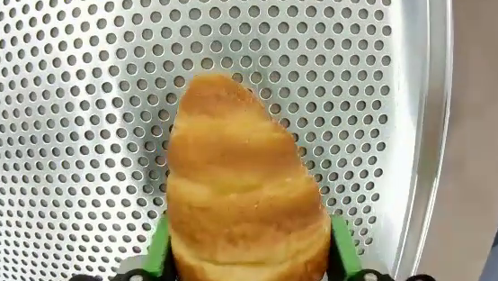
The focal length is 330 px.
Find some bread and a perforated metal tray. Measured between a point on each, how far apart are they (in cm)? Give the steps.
Bread: at (249, 223), depth: about 10.3 cm
Perforated metal tray: at (93, 16), depth: about 12.2 cm
Gap across the image: about 10.4 cm
Depth gap = 12.2 - 10.3 = 1.9 cm
Distance = sqrt(gap across the image^2 + depth gap^2) = sqrt(10.4^2 + 1.9^2) = 10.6 cm
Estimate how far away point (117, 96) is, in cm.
13.4
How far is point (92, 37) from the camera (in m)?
0.126
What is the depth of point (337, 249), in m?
0.111
